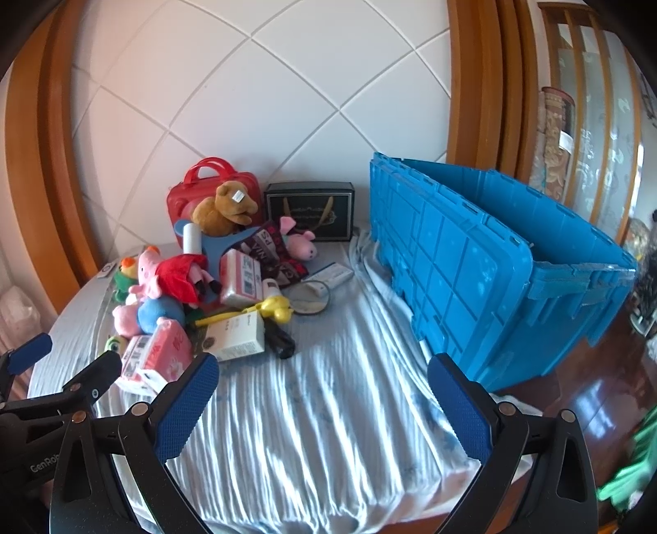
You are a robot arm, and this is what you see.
Compute the depth of the point at x=355, y=165 in camera coordinates. Report lengths in meters. Digits only.
Answer: 0.788
At which pixel can you see the blue crate, and how far away, in meters? Don't guess: give missing if it isn't shown.
Answer: x=492, y=263, 0.181 meters
how far between the point at x=399, y=120 and the point at x=132, y=240
Report lengths in meters. Digits only.
Answer: 1.050
